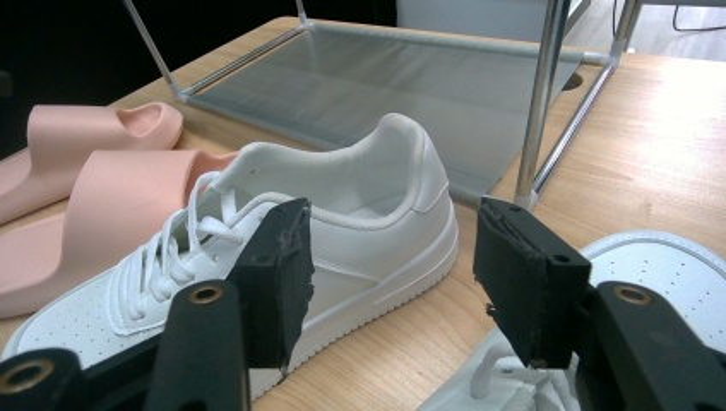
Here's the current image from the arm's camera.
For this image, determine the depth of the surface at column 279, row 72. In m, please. Around 0.53 m
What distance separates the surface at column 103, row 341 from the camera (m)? Around 0.19 m
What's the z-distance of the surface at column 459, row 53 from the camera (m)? Around 0.47 m
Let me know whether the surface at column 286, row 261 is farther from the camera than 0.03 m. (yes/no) Yes
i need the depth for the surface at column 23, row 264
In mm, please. Around 287 mm
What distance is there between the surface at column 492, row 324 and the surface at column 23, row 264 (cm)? Around 35 cm
